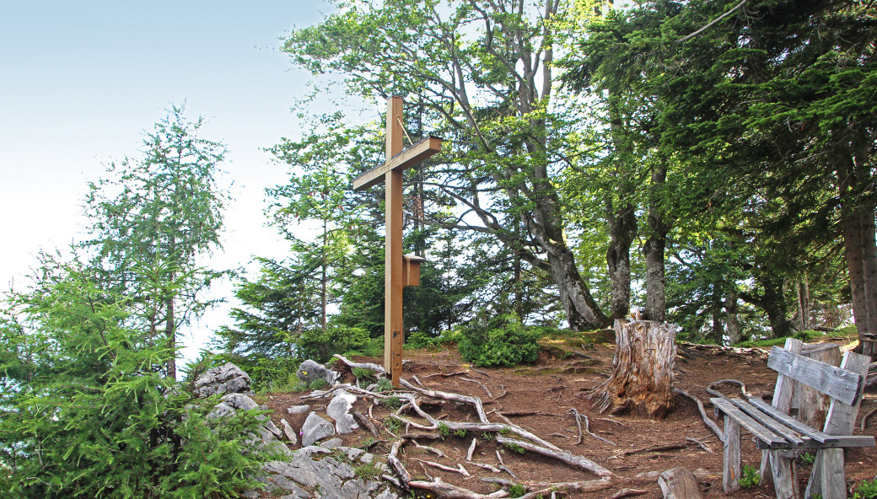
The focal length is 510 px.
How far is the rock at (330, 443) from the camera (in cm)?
562.1
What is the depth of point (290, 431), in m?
5.893
